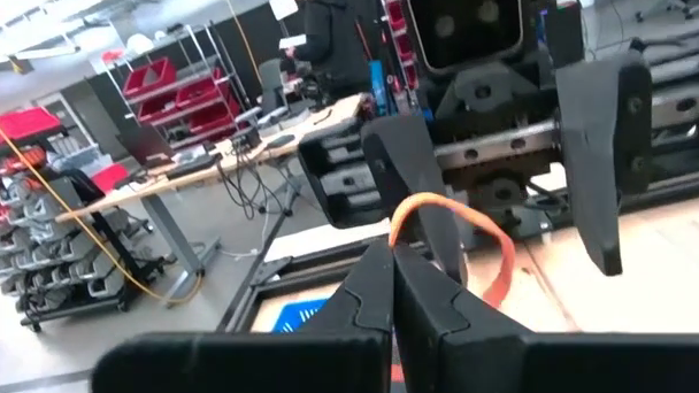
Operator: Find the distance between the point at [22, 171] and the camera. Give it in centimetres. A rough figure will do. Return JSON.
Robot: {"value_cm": 211}
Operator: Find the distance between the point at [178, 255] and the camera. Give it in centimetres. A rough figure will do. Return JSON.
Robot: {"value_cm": 256}
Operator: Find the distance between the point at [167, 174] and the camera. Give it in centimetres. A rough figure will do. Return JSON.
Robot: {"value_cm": 200}
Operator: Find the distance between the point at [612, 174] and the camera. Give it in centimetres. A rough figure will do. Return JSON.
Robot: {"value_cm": 11}
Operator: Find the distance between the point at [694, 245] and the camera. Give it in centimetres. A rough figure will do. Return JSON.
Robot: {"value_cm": 38}
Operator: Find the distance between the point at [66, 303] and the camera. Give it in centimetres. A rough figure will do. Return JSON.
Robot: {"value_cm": 258}
